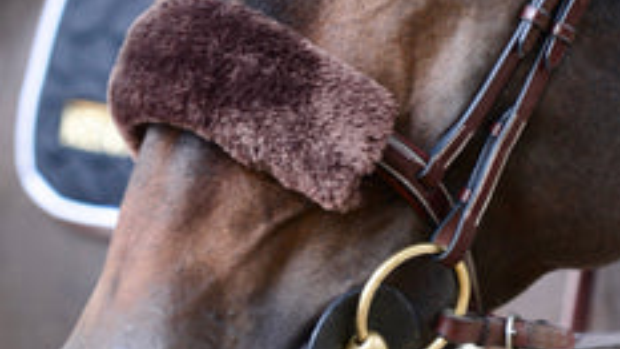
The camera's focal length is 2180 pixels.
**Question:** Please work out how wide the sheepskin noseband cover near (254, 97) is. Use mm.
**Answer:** Close to 86 mm.

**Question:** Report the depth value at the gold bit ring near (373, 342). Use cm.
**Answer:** 136.5 cm, roughly.

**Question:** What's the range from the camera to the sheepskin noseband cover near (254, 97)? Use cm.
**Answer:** About 133.4 cm from the camera.

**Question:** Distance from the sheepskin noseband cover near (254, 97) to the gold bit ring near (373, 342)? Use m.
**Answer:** Just about 0.174 m.

